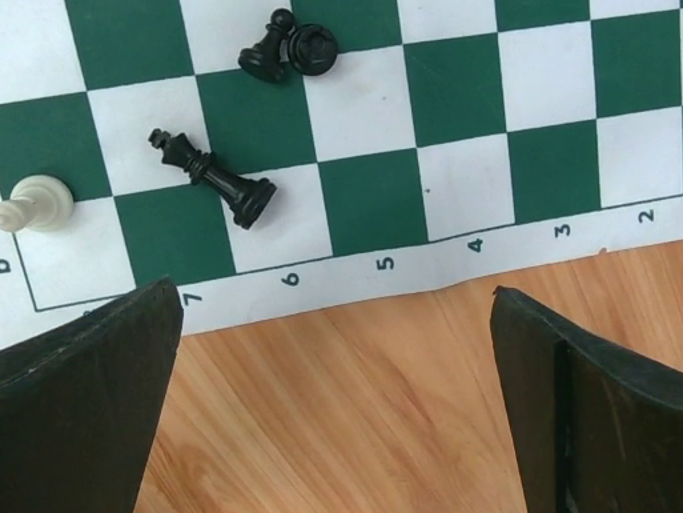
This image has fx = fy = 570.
Operator: How far laterally do the gripper fingers have to travel to be aligned with the white pawn at column 35, row 209?
Robot: 10.4 cm left
Operator: How far does the hand need to go straight ahead to be even with the white pawn at column 35, row 209?
Robot: Approximately 4.6 cm
Operator: Should the end effector go left or right so it's aligned with the board at column 485, row 151?
Robot: Right
